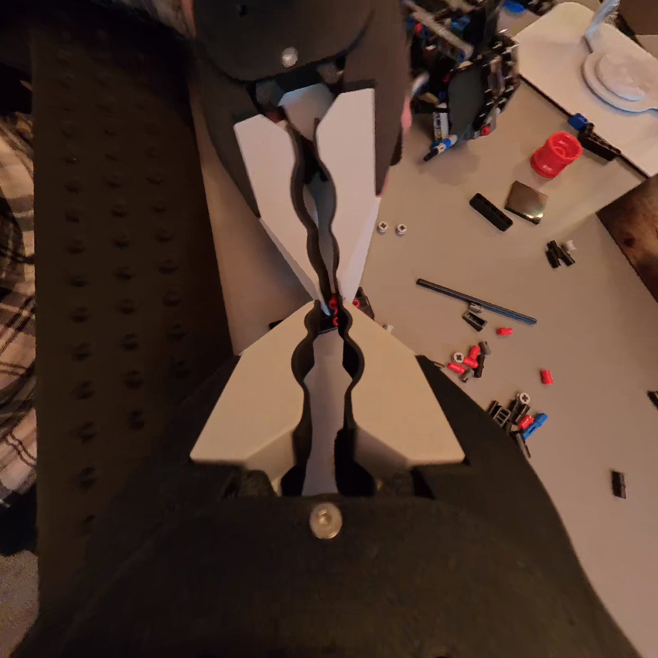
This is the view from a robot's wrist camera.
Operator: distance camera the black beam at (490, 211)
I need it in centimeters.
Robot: 22.8
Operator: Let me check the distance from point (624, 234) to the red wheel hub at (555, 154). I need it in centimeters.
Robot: 9.1
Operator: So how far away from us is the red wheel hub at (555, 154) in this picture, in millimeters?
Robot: 237
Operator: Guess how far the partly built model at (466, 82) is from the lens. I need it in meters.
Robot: 0.208
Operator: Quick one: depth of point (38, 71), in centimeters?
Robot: 19.3
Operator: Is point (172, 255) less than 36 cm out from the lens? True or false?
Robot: True.
